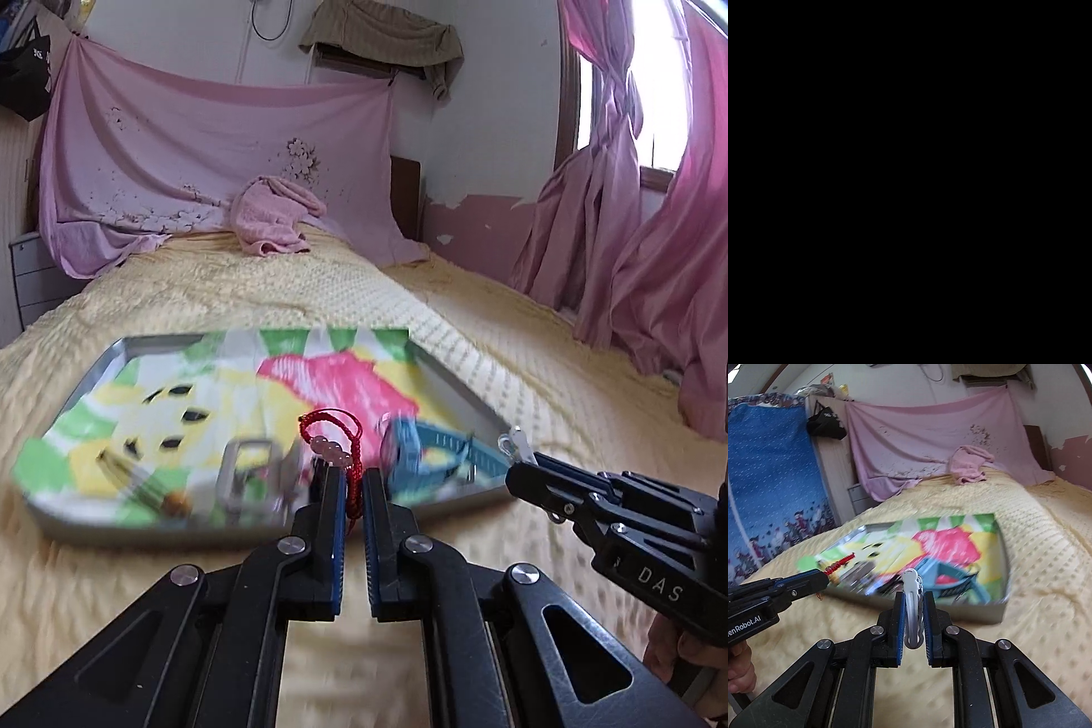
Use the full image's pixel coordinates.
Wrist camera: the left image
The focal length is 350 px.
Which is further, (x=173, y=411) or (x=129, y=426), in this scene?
(x=173, y=411)

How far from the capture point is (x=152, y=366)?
31.6 centimetres

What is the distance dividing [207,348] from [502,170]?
4.569ft

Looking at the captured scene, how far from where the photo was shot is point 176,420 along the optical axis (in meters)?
0.25

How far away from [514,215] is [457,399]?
46.19 inches

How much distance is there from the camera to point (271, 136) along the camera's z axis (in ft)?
4.31

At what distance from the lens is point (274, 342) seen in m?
0.37

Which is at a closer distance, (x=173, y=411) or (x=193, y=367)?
(x=173, y=411)

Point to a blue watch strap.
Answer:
(435,453)

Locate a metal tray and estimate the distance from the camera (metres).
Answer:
(94, 367), 0.251 metres

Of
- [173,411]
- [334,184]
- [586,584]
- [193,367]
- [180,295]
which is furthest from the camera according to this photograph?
[334,184]

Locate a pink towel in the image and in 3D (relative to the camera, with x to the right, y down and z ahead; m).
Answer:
[274,216], at (-0.300, -0.507, 1.073)

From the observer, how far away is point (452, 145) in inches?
57.40

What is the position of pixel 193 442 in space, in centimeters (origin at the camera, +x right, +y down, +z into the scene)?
(-13.0, 5.8, 23.5)

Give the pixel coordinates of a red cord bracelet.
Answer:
[330,437]

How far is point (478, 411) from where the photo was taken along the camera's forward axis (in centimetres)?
31.0

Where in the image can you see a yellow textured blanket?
(554,403)

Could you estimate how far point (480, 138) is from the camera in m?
1.27

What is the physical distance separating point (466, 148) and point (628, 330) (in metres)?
1.17

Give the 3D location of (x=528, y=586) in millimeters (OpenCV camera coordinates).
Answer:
(37, 48, 58)

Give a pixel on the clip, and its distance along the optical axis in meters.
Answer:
(515, 443), 0.160 meters

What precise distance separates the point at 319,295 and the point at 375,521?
1.920ft

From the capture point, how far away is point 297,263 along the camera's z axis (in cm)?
87.3
